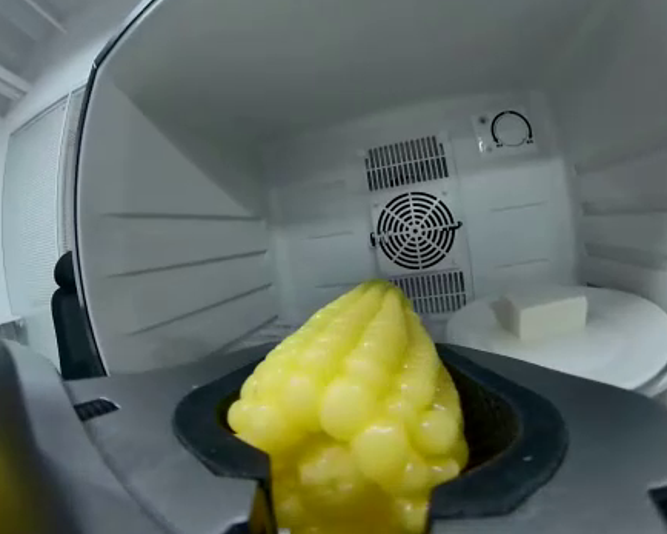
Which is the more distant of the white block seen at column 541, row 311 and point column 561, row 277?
It would be point column 561, row 277.
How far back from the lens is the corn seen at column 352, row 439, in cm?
About 5.3cm.
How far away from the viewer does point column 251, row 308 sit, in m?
Somewhere near 0.246m.
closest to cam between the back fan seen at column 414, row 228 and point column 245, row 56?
It's point column 245, row 56.
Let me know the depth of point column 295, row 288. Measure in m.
The camera is 0.292m from point column 295, row 288.
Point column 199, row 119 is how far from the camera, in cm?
I'd say 17.4cm.
